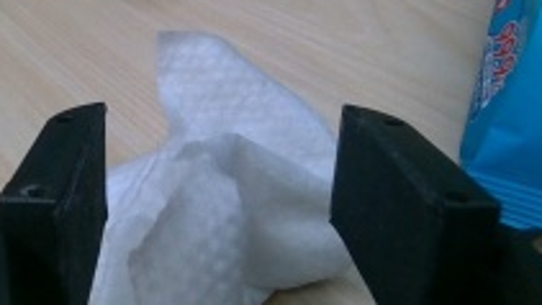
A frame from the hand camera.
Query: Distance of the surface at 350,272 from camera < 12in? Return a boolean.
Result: True
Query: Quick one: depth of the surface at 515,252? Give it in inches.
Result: About 2.8in
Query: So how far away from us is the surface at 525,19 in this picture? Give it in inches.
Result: About 6.0in
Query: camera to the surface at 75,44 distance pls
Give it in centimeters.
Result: About 21.1cm
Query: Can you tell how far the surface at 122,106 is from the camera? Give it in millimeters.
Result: About 194mm
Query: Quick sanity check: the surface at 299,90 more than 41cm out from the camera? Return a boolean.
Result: False
